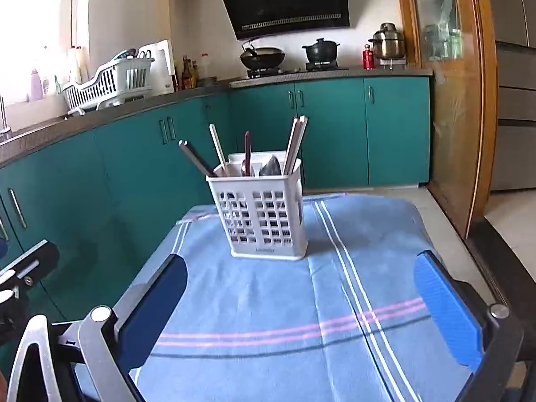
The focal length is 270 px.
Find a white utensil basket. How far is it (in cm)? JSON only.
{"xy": [260, 208], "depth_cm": 41.5}
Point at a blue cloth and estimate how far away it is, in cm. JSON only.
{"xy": [329, 347], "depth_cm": 27.8}
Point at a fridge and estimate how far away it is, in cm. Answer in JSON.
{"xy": [526, 155], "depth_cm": 135.4}
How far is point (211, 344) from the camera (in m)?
0.289
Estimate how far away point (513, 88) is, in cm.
124.0
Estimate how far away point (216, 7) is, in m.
1.856
